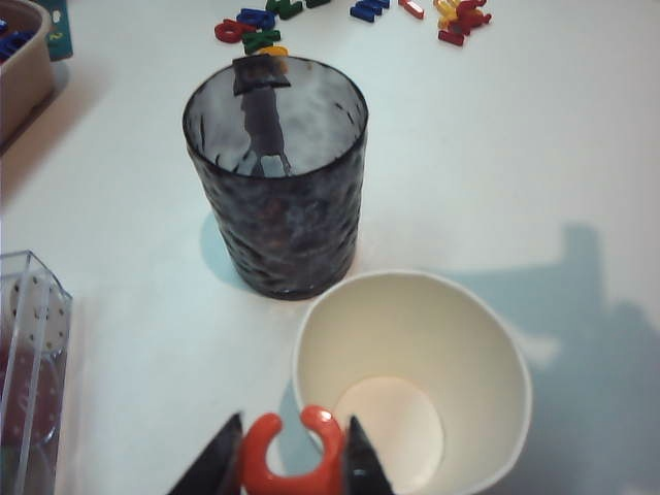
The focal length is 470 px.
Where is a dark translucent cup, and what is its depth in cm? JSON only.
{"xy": [275, 124], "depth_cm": 24.7}
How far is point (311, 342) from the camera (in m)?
0.16
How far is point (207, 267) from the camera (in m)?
0.27
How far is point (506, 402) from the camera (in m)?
0.15
